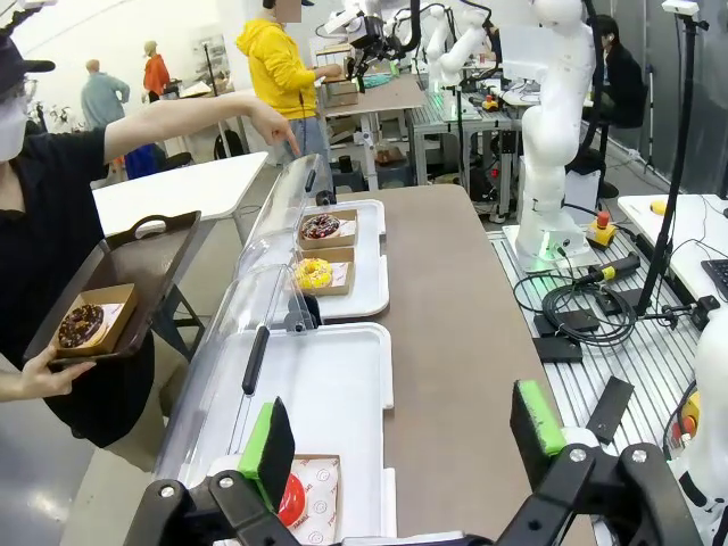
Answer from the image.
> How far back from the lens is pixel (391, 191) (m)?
approximately 1.185 meters
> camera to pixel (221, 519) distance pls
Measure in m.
approximately 0.088 meters
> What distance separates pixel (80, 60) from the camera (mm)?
approximately 3747 millimeters
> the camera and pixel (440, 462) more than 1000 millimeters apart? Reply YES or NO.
NO
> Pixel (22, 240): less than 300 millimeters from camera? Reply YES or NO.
NO
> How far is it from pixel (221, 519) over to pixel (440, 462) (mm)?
approximately 481 millimeters
